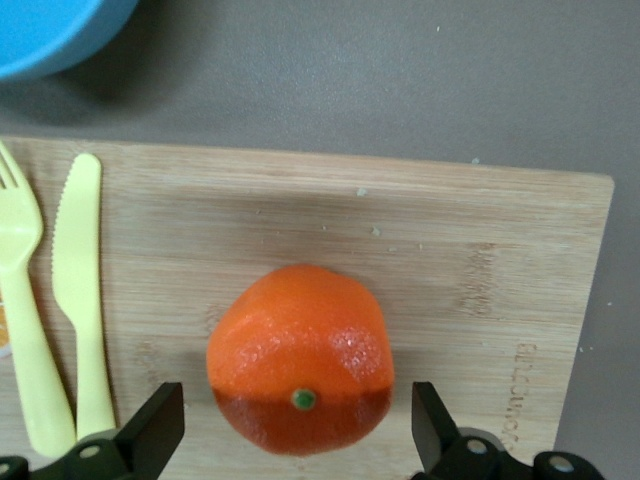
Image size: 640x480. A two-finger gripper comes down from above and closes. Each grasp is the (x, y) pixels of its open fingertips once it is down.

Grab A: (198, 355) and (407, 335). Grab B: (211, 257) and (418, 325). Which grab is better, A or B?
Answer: A

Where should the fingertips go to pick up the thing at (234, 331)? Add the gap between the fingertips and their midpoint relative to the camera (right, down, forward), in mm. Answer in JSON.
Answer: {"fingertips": [[192, 342], [410, 357]], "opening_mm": 90, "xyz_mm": [-9, 44, 159]}

